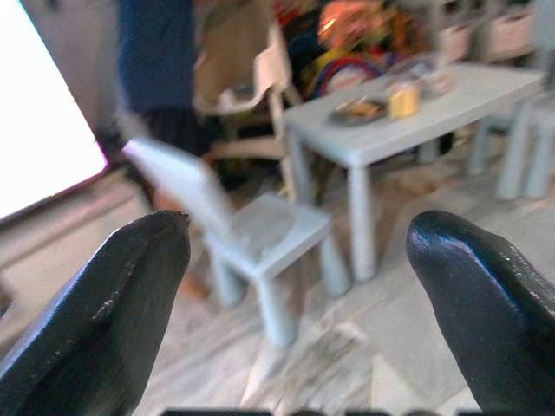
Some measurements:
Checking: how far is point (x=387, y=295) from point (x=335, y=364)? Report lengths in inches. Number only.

10.4

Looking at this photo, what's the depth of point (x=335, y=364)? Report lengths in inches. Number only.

35.7

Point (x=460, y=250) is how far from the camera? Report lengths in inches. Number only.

3.1

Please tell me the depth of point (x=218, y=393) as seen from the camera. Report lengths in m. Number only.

0.906

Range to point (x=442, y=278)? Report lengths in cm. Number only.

8.4

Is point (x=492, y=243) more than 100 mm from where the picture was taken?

No

